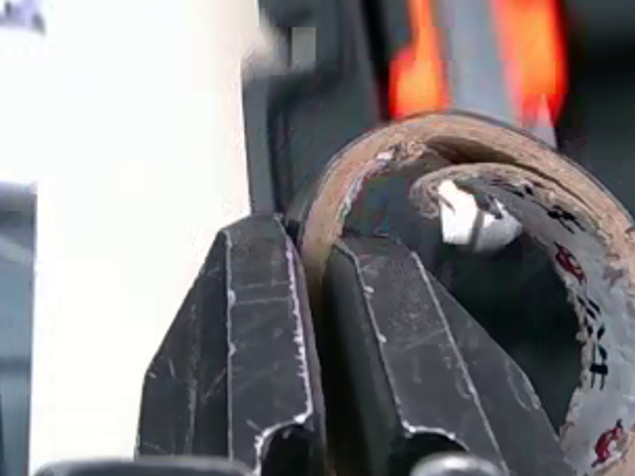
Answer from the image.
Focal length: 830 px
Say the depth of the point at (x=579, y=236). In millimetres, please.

about 98 mm

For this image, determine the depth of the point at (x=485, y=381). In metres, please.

about 0.067 m

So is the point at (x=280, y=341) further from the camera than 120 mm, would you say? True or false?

false

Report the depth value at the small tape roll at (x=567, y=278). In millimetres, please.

about 105 mm

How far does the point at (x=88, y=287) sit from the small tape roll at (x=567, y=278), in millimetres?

about 102 mm

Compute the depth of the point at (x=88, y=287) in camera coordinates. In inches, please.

about 6.7 in

